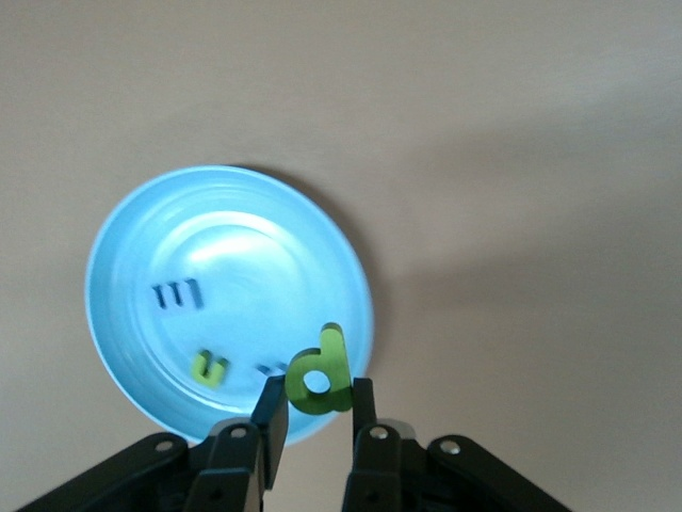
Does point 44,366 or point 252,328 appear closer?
point 252,328

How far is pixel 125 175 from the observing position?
29.4 centimetres

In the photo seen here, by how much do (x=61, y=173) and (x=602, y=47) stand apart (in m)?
0.368

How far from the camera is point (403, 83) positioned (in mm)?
257

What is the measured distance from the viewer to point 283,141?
0.899 feet

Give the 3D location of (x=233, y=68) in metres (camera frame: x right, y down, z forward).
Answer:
(-0.072, -0.125, 0.269)

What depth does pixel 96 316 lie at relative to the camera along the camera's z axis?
29.2 cm

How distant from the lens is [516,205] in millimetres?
262

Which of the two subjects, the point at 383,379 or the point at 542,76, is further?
the point at 383,379

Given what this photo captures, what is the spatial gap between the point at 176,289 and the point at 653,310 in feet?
1.058

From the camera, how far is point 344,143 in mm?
269

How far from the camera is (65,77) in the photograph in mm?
285

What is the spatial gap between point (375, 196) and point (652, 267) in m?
0.181

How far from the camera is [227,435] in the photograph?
0.117 meters

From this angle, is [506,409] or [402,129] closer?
[402,129]

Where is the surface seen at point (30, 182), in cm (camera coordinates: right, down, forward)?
(-23.4, -5.8, 30.5)

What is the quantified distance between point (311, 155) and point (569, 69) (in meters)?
0.164

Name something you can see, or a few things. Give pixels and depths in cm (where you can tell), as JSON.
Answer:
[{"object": "blue plate", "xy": [140, 245], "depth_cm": 29.1}, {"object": "green lowercase letter", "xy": [321, 373]}]
